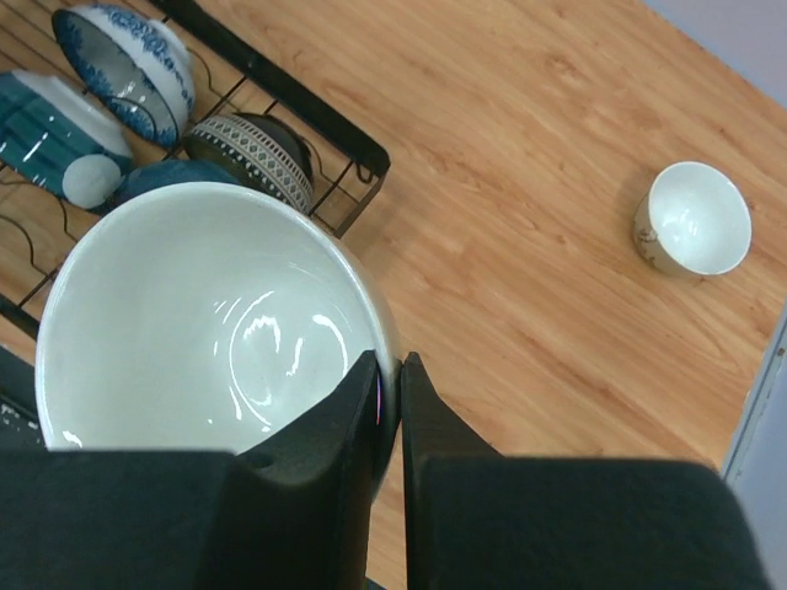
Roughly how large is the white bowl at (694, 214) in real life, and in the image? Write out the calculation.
True size ≈ 11.8 cm
Edges: (635, 215), (750, 220)
Apparent size = √((750 - 635)² + (220 - 215)²) = 115 px
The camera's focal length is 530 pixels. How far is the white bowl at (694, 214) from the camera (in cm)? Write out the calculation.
Depth = focal length · true size / apparent size = 530 · 11.8 / 115 = 54.4 cm
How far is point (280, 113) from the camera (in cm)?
49.5
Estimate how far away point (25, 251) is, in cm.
43.9
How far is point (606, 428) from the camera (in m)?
0.519
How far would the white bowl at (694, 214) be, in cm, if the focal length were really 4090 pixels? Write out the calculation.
Depth = focal length · true size / apparent size = 4090 · 11.8 / 115 = 419.7 cm
